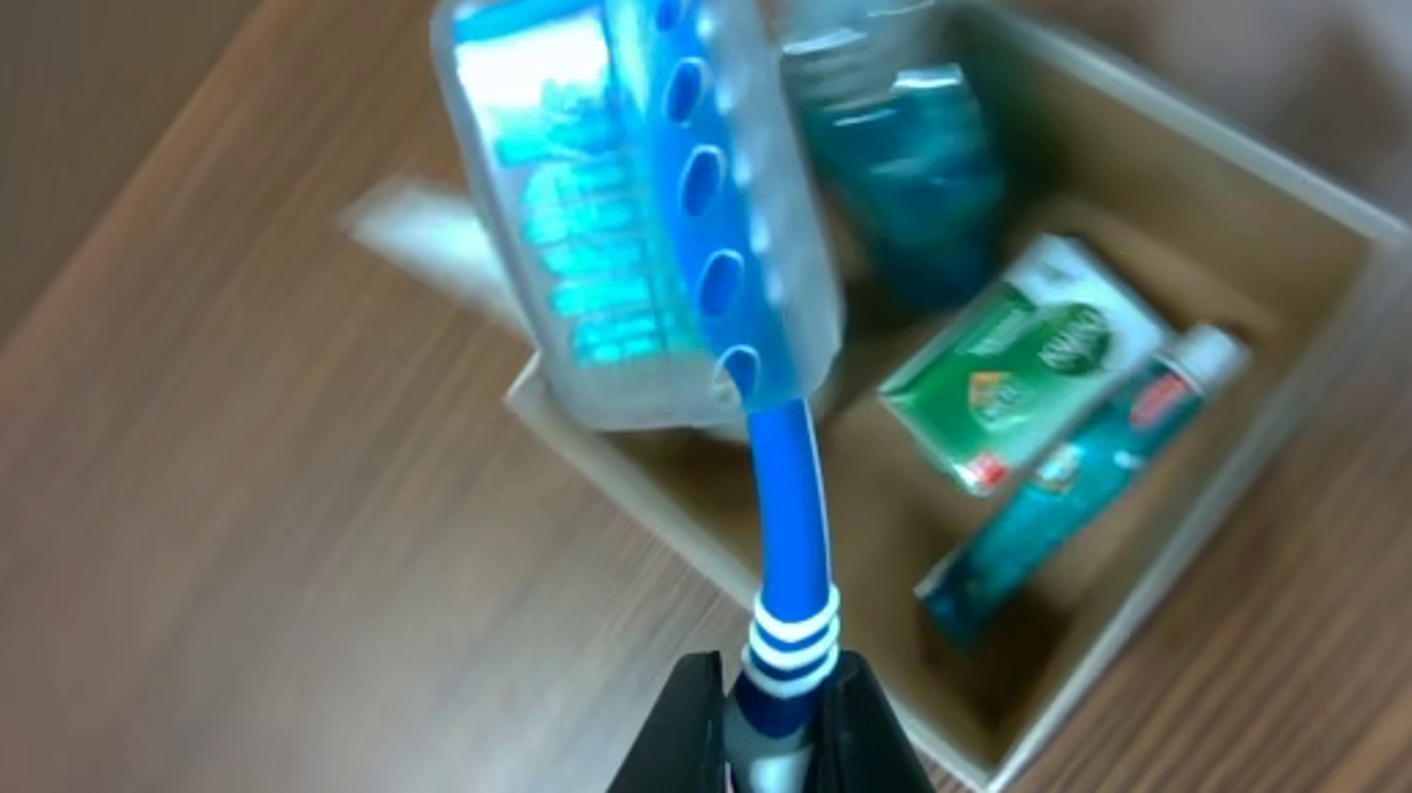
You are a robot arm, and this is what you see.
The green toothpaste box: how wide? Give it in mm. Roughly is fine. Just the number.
55

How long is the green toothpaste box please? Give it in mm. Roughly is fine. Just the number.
91

